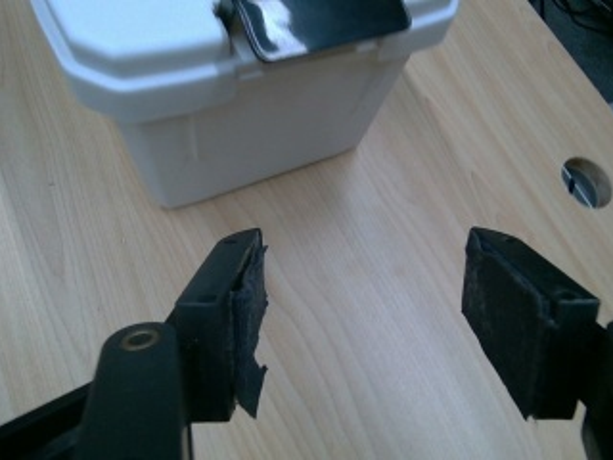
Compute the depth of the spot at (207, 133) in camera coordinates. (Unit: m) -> 0.209 m
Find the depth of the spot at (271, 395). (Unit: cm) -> 24.8 cm
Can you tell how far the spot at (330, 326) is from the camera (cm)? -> 26.8 cm
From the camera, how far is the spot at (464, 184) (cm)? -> 32.5 cm
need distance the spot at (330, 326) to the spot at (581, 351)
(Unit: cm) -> 20.7 cm
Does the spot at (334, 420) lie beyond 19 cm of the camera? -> yes
